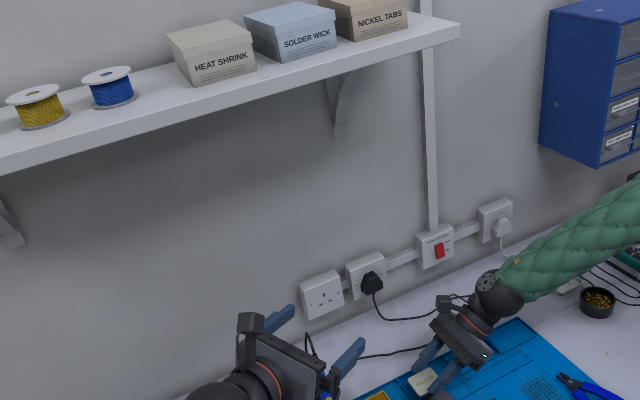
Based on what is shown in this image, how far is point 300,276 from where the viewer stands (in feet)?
3.432

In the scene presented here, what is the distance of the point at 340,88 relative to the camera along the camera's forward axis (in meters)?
0.892

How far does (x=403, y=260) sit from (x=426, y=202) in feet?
0.470

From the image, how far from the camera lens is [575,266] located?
814mm

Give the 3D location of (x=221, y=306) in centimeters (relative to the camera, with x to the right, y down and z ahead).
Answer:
(-19.5, 21.1, 99.5)

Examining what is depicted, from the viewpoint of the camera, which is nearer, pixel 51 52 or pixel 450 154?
pixel 51 52

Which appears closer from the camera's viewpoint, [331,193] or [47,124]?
[47,124]

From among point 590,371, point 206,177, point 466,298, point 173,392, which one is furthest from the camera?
point 466,298

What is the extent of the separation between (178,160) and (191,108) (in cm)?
25.0

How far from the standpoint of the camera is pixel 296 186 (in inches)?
37.18

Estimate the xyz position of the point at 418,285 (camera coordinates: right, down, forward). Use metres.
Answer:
(0.238, 0.207, 1.214)

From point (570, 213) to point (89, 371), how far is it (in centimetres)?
120.5

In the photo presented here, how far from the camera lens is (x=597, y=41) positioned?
933 mm

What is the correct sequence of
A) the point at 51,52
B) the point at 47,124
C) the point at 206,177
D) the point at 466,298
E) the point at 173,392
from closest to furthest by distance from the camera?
1. the point at 47,124
2. the point at 51,52
3. the point at 206,177
4. the point at 173,392
5. the point at 466,298

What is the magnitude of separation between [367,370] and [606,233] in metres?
0.522

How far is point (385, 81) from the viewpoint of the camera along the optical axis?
3.033ft

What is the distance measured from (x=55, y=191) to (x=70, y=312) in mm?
231

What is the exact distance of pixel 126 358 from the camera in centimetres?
95.5

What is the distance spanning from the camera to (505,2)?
95.8cm

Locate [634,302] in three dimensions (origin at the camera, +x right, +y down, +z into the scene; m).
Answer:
(0.673, 0.219, 1.075)

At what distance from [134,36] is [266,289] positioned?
539mm

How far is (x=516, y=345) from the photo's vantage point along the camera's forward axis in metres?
1.018

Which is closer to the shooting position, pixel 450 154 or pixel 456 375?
pixel 456 375
